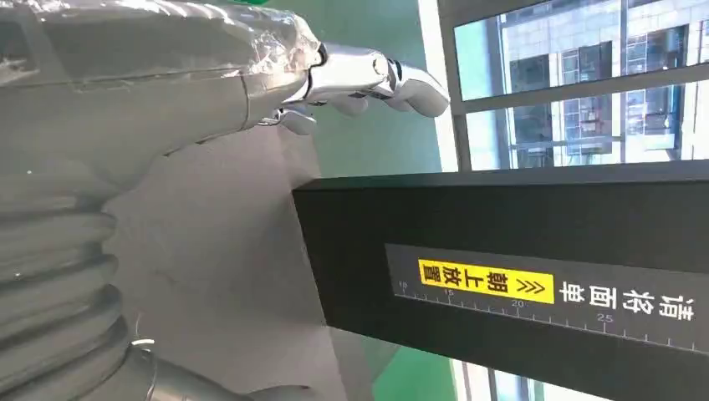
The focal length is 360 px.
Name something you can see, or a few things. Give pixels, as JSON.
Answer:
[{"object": "black scanner column", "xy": [517, 276]}]

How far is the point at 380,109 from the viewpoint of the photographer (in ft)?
1.224
